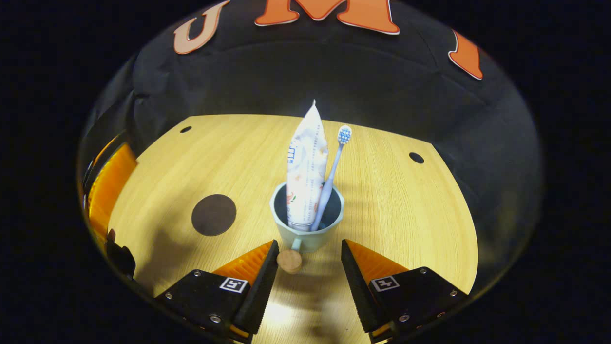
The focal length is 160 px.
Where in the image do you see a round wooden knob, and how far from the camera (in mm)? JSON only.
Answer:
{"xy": [289, 260], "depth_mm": 112}

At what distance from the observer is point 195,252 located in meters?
0.165

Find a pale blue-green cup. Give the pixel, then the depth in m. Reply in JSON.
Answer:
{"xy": [314, 241], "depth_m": 0.141}

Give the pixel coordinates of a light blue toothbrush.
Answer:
(332, 176)

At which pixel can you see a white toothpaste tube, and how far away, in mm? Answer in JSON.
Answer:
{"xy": [305, 167], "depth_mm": 135}

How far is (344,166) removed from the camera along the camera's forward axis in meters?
0.317

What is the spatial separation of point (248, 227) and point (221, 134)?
33.6cm

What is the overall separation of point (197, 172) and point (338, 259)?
13.39 inches

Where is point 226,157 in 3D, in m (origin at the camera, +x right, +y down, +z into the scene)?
(-0.182, -0.039, 0.328)

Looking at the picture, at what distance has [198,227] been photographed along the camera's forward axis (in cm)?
19.9

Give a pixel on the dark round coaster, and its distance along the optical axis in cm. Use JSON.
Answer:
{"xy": [214, 214], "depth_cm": 22.1}

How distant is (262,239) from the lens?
19.9 cm

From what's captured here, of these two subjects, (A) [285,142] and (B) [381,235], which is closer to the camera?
(B) [381,235]

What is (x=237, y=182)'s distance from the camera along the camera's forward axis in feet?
0.904

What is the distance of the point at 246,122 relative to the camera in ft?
1.502

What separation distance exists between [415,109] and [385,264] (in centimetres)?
44.5

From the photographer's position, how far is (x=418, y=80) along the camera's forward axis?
24.2cm

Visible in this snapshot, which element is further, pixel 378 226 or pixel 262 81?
pixel 262 81

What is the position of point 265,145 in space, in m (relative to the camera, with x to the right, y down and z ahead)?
(-0.095, -0.073, 0.364)

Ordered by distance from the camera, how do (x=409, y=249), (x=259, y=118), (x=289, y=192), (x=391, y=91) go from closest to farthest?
1. (x=289, y=192)
2. (x=409, y=249)
3. (x=391, y=91)
4. (x=259, y=118)

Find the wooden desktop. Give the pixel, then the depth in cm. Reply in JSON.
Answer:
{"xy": [394, 206], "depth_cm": 24.3}

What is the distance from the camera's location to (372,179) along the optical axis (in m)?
0.290

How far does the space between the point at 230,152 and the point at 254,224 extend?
0.216 meters
